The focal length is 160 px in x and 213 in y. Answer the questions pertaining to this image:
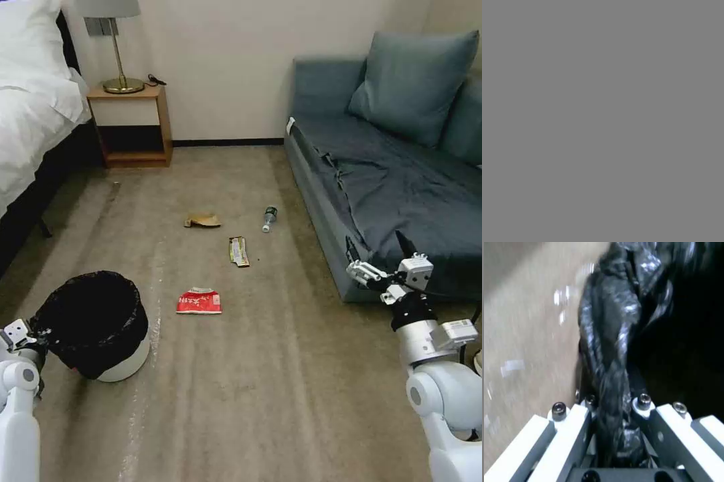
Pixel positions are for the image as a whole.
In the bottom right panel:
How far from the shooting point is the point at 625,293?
0.398ft

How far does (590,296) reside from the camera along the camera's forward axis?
12.9cm

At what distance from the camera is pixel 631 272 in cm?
13.0

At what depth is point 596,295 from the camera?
4.95 inches

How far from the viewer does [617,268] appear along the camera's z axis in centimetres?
13.0

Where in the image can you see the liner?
[609,341]
